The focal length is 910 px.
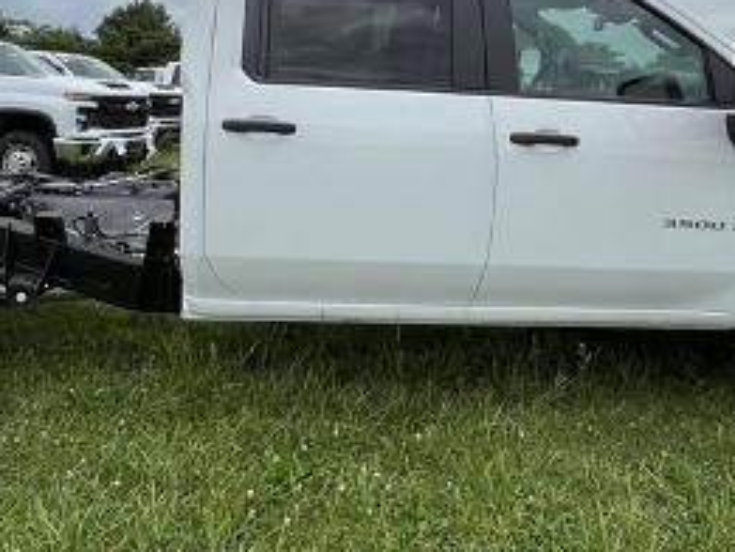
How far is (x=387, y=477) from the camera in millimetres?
3249

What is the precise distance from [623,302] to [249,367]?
1.68m

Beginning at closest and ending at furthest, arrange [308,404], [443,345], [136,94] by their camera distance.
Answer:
[308,404] < [443,345] < [136,94]

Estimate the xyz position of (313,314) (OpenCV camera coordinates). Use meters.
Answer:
(-0.20, 0.13, 3.46)

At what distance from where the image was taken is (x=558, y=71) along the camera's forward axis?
11.2 ft

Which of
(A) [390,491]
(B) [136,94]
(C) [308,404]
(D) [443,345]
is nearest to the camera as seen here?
(A) [390,491]

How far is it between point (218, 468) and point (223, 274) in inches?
26.9

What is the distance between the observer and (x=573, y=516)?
9.92 feet

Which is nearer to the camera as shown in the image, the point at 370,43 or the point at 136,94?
the point at 370,43

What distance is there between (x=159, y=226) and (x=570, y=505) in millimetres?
1827

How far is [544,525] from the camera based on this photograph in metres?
2.98

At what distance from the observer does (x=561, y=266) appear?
3446 mm

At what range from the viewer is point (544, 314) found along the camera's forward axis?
11.6 ft

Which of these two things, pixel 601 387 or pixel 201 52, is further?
pixel 601 387

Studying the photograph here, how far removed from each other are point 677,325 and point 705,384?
0.71 m

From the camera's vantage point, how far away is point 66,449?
11.2 ft

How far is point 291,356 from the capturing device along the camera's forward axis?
4342 millimetres

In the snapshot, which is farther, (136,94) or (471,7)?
(136,94)

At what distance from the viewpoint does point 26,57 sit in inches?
467

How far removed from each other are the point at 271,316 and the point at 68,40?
2102 inches

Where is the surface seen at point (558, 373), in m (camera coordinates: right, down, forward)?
(0.86, 0.42, 4.18)

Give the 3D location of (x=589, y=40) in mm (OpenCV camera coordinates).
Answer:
(866, -921, 3449)

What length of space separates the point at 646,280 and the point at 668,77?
31.0 inches
